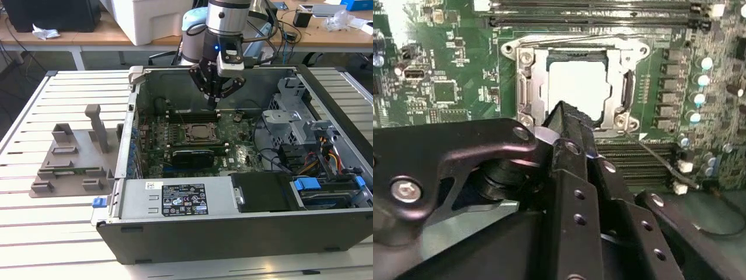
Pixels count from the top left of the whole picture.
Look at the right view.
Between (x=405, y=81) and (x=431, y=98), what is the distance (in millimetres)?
21

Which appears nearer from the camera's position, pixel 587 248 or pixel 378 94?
pixel 587 248

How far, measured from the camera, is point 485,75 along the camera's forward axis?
0.239 meters

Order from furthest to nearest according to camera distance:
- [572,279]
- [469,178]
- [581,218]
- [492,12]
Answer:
[492,12] > [469,178] > [581,218] > [572,279]

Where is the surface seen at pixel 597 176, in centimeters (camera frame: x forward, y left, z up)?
(12.4, -1.4, -1.3)

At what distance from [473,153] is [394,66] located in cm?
16.9

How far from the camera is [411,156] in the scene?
8.0 centimetres

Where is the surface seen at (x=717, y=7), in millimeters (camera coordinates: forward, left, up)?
(219, -100, 84)

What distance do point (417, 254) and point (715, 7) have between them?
22.4 centimetres

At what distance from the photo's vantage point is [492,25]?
0.735ft

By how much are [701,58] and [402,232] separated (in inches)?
9.33

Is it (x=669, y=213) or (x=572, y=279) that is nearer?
(x=572, y=279)

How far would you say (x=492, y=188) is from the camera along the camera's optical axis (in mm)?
110

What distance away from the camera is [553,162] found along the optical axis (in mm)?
115

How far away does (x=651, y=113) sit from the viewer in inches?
10.45

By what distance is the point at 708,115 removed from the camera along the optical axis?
10.71 inches

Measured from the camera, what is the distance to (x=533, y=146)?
0.115 meters

